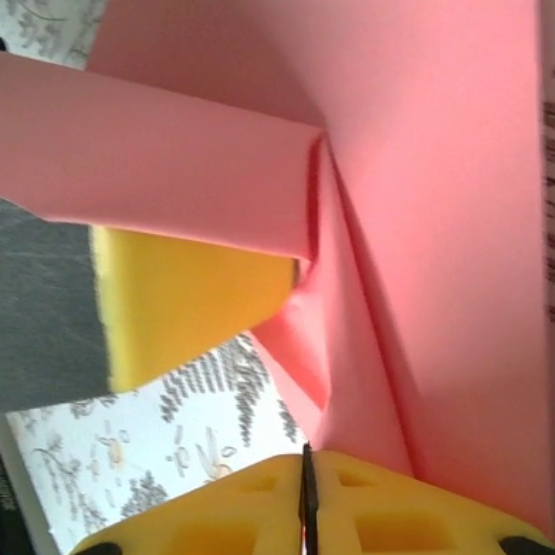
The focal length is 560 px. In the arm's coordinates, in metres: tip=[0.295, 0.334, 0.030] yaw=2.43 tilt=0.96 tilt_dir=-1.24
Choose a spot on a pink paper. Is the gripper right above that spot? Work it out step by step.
Pink paper: pixel (389, 36)
Going straight down, the gripper lands at: (366, 457)
Offset right in the image ≈ 0.009 m
Offset up in the image ≈ 0.074 m
Image right, in the arm's axes = (cos(yaw), sin(yaw)) = (cos(2.43), sin(2.43)) = (-0.757, 0.653)
Image up, in the arm's axes = (-sin(yaw), cos(yaw)) = (-0.653, -0.757)
Move = offset right * image right + offset up * image up = 0.009 * (-0.757, 0.653) + 0.074 * (-0.653, -0.757) = (-0.055, -0.050) m
New position = tip + move = (0.295, 0.334) + (-0.055, -0.050) = (0.240, 0.284) m
Length of the move = sqrt((-0.055)^2 + (-0.050)^2) = 0.074 m
Lined up (within 0.02 m)? 0.074 >= 0.02, so no
